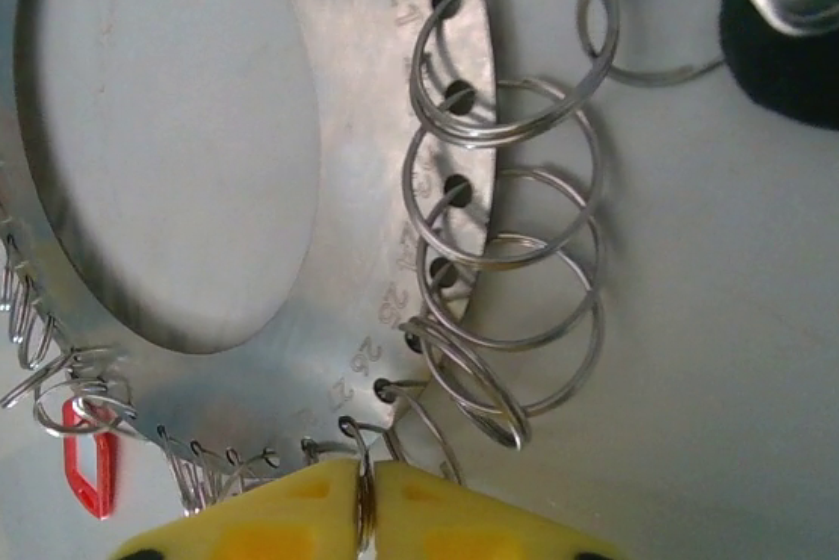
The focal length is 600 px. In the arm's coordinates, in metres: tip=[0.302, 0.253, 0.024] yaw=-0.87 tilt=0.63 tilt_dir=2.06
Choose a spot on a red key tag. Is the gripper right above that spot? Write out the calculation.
Red key tag: at (95, 494)
Going straight down, the gripper lands at: (396, 461)
Gap right in the image ≈ -0.109 m
Gap up in the image ≈ -0.061 m
Image right, in the arm's axes = (cos(yaw), sin(yaw)) = (cos(-0.87), sin(-0.87)) = (0.645, -0.764)
Image up, in the arm's axes = (-sin(yaw), cos(yaw)) = (0.764, 0.645)
Move = gap right · image right + gap up · image up = -0.109 · (0.645, -0.764) + (-0.061) · (0.764, 0.645) = (-0.117, 0.044) m
Goal = tip + move = (0.302, 0.253) + (-0.117, 0.044) = (0.185, 0.297) m
Distance to move = √((-0.117)² + 0.044²) = 0.125 m
Lined up (within 0.02 m)? 0.125 ≥ 0.02, so no
